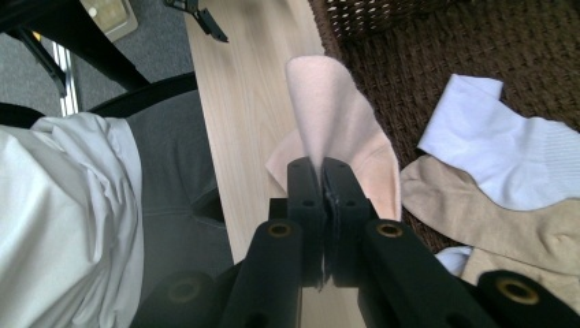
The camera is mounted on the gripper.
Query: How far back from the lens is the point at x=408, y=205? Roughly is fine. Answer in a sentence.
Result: The point at x=408, y=205 lies at roughly 29 centimeters from the camera.
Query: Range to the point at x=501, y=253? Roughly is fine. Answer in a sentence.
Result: Looking through the camera, the point at x=501, y=253 is about 25 centimeters away.
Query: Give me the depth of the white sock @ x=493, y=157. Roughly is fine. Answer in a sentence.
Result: The depth of the white sock @ x=493, y=157 is 27 centimeters.
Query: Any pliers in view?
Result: no
